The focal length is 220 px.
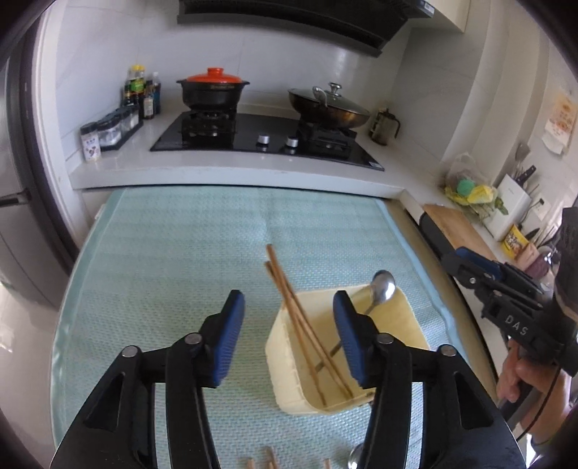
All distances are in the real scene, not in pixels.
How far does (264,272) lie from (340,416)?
0.268 metres

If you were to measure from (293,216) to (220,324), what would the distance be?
0.427 meters

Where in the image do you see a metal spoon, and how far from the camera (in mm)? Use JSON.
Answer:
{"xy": [384, 287], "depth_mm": 245}

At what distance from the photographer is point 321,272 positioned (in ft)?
1.336

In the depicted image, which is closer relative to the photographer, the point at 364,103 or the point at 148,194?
the point at 148,194

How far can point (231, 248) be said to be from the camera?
403 mm

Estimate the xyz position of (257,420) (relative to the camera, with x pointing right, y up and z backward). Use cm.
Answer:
(-3.8, -22.9, -21.0)

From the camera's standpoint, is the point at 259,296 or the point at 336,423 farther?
the point at 259,296

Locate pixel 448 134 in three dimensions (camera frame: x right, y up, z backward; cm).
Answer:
(62.2, 40.3, -62.5)

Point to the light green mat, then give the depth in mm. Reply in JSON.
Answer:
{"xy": [181, 253], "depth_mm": 368}

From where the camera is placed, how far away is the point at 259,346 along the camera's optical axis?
0.288 meters

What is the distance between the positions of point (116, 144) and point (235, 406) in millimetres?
719

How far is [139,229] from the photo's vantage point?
1.245 feet

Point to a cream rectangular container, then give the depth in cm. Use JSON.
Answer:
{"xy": [397, 325], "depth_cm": 23.6}

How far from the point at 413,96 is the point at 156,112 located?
1.163m

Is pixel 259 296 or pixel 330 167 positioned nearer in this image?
pixel 259 296

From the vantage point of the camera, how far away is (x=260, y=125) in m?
0.755

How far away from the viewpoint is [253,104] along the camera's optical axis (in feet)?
2.874

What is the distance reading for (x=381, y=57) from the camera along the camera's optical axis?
0.752 m

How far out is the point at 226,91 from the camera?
0.556m
